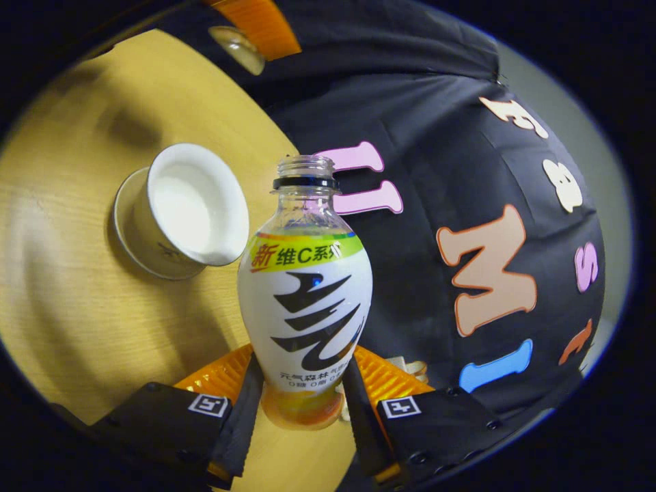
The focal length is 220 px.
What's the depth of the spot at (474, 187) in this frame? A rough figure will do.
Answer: About 0.60 meters
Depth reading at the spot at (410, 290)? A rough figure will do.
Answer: About 0.65 meters
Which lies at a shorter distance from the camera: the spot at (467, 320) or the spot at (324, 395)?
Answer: The spot at (324, 395)
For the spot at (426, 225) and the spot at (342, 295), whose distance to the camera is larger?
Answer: The spot at (426, 225)
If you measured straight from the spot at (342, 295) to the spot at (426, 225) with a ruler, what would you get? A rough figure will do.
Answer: About 0.66 meters
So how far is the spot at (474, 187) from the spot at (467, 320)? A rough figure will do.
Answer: About 0.49 meters
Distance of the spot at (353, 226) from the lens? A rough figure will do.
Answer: About 0.74 meters
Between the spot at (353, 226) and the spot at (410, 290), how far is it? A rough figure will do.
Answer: About 0.31 meters
